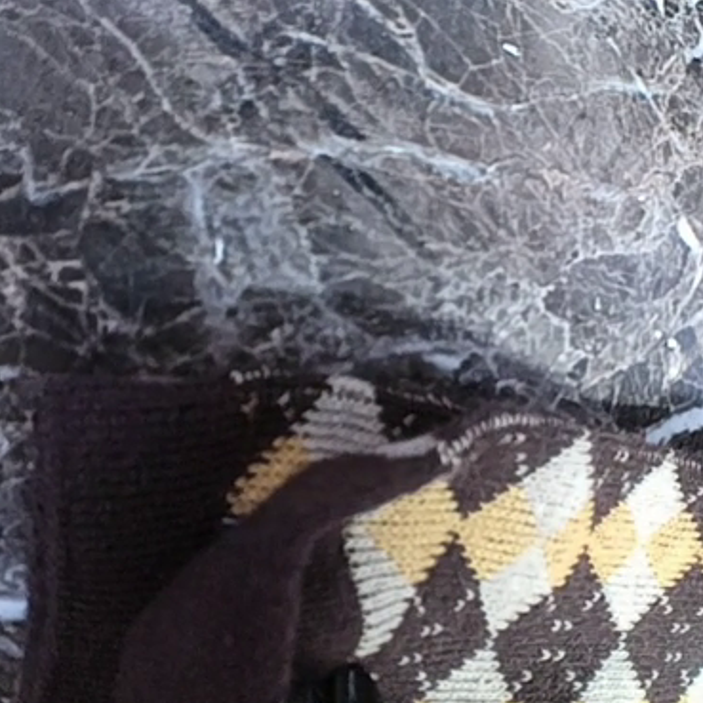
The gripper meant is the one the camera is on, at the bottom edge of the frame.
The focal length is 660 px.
Input: Compute the distance along the gripper's forward axis from the finger tips to the marble located at (471,136).
a) 0.018 m
b) 0.034 m
Output: b
Input: Looking at the wrist camera feed, what's the up/down separation between the marble located at (471,136) and the gripper's pointing line?
a) up by 0.079 m
b) down by 0.079 m
Output: a
Input: For alignment with the marble located at (471,136), is a left correction of the hand required?
a) No
b) Yes
Output: a
